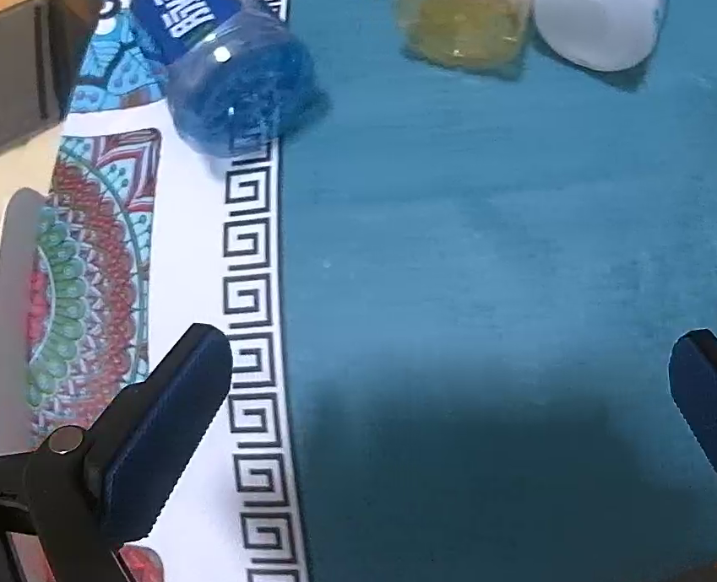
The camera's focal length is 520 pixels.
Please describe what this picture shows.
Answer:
The picture shows an open gripper above a teal surface with a decorative white border, with a blue-tinted transparent bottle, a yellowish object and a white object near the top edge.
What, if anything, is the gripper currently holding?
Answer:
The gripper is not holding anything.
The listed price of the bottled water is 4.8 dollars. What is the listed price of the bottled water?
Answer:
4.8 dollars
I need to know which is nearer the camera, point <526, 102> or the spot at <18, 61>.
Answer:
point <526, 102>
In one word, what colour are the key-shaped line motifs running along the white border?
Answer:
Black
